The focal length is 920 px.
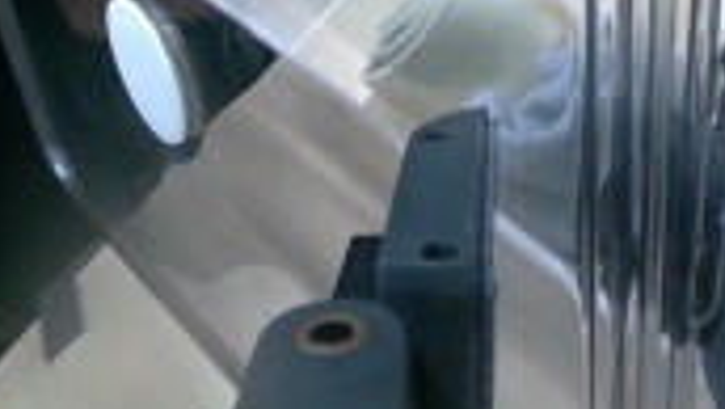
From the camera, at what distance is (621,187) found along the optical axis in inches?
3.38

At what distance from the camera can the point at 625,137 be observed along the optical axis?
0.274 ft

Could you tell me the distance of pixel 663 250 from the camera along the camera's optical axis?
0.284ft

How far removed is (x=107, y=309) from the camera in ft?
1.353

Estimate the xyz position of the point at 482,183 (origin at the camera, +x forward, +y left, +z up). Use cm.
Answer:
(9.0, -1.2, 0.2)

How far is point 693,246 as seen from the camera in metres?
0.085

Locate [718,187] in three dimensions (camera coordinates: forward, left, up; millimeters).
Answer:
(83, -34, 1)

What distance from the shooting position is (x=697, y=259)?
85 millimetres

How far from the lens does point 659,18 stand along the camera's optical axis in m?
0.078

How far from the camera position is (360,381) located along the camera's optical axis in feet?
0.216

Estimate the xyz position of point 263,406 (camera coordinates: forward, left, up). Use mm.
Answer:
(65, 6, -13)

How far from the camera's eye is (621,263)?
0.293 ft
